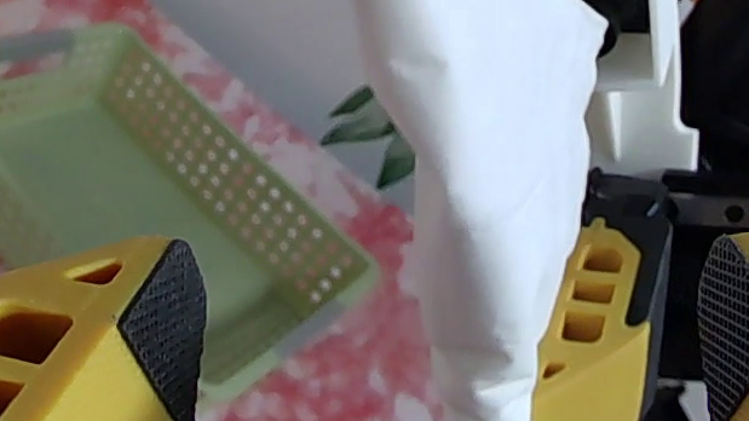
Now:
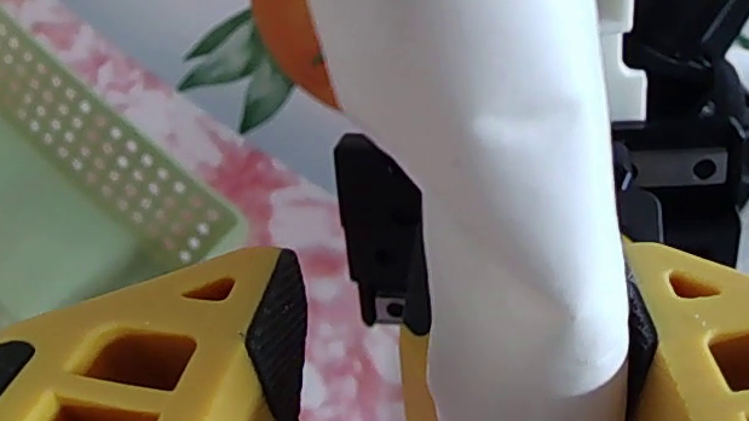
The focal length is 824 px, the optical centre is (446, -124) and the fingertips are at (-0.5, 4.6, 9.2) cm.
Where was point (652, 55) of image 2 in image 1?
[733, 124]
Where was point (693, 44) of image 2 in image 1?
out of view
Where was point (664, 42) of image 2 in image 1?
[747, 114]
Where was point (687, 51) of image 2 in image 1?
out of view
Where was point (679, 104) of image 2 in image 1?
out of view
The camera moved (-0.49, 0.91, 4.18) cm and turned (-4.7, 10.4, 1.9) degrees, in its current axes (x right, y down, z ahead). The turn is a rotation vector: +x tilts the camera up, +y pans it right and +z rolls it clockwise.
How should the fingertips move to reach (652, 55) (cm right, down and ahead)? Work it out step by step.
Match in image 1: (733, 124)
Lens distortion: too large to triangulate
Estimated depth ≈ 25.3 cm
Right of the camera ≈ 6.6 cm
Down from the camera ≈ 5.7 cm
Offset = (right, down, depth) − fingertips = (6.6, 5.7, 25.3) − (-0.5, 4.6, 9.2) = (7.1, 1.1, 16.1) cm
Between the fingers? no
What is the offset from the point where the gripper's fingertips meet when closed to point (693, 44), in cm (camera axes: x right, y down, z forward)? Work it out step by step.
Match in image 1: out of view, so can't triangulate
Estimated depth ≈ 26.0 cm
Right of the camera ≈ 8.2 cm
Down from the camera ≈ 5.6 cm
Offset = (right, down, depth) − fingertips = (8.2, 5.6, 26.0) − (-0.5, 4.6, 9.2) = (8.7, 1.0, 16.8) cm
Between the fingers? no
